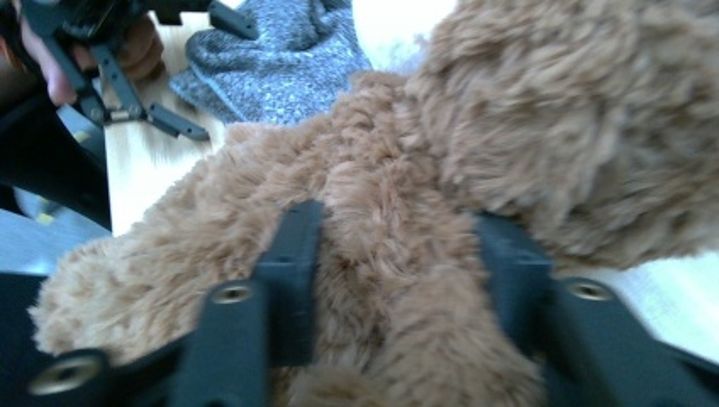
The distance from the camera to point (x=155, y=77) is 32.5 centimetres.
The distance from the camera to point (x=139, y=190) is 27.9 centimetres.
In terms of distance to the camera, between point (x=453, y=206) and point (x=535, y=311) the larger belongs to point (x=453, y=206).
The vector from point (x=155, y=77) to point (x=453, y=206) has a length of 32.9 centimetres.
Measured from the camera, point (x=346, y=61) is 25.1 centimetres away.
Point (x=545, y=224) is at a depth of 8.5 centimetres.
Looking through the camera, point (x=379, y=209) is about 9.4 centimetres away.
